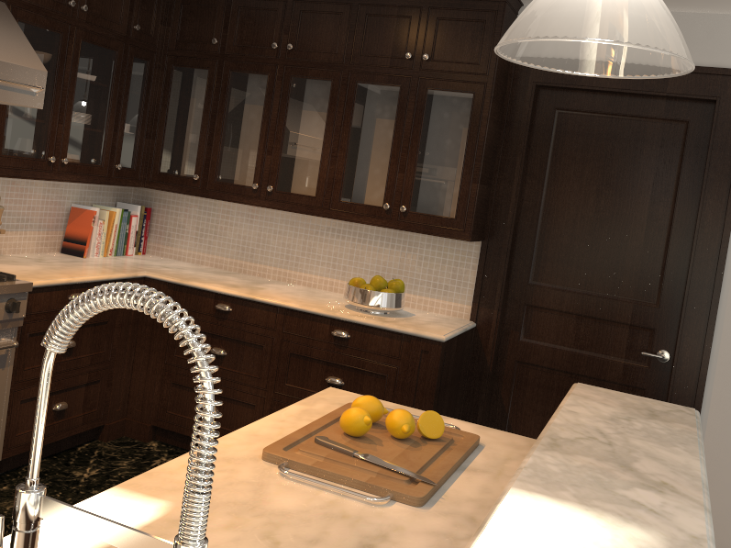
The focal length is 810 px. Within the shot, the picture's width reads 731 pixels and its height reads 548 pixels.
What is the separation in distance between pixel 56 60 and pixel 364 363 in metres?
2.12

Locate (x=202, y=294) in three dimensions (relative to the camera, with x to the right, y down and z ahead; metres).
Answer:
(-0.86, 0.11, 4.25)

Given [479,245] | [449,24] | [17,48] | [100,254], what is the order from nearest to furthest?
[17,48] → [449,24] → [479,245] → [100,254]

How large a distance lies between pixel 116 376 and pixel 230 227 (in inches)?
44.2

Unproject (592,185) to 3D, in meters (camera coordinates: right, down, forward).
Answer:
(1.17, -0.46, 4.20)

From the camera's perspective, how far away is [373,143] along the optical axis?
4.20 m

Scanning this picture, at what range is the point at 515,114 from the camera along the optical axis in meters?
4.22

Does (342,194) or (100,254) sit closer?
(342,194)

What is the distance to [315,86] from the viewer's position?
429 cm

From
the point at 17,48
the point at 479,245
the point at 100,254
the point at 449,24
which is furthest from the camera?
the point at 100,254

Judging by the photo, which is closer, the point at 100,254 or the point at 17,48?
the point at 17,48

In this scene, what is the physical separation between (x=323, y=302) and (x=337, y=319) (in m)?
0.26

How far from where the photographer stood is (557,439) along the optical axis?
171cm

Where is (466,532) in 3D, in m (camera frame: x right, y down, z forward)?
(0.20, 0.50, 1.63)

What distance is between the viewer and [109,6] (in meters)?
4.15

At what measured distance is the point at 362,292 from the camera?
404cm

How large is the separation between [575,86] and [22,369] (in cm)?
300

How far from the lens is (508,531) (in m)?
1.20

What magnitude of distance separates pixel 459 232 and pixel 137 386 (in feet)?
6.34

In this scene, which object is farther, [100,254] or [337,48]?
[100,254]

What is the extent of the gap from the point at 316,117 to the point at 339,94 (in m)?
0.18

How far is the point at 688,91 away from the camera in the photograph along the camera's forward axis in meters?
3.92

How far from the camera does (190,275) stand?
4.45 m
